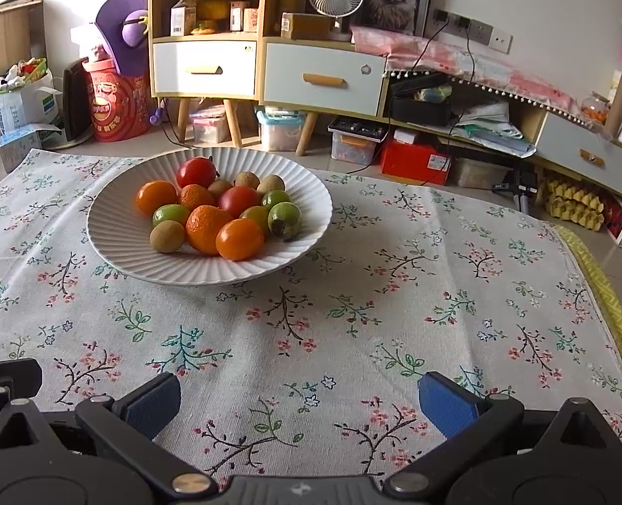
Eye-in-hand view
**Question:** Find the white ribbed plate and give the pixel.
**Answer:** (113,245)

**Question:** Tell me the distance between the camera and the point at (556,95). Answer in metres. Just the number.
**Answer:** 0.940

**Question:** If I'm looking through this camera, how far away is the point at (492,256), in metres? Just the number.
**Answer:** 0.342

